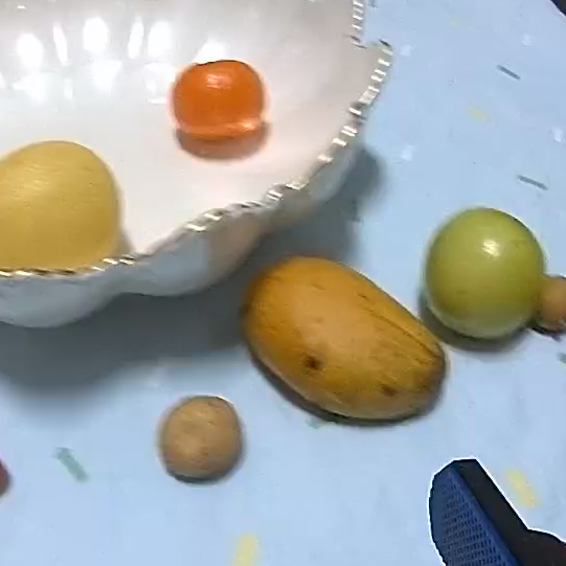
- Is the breadth of the brown round fruit seen at x=199, y=437 smaller than 50 mm? (Y/N)
= Y
- Quick one: the brown round fruit seen at x=199, y=437 or the white scalloped bowl, which is farther out from the camera?
= white scalloped bowl
- How far back from the lens is the lemon (mm)? Digits only.
= 218
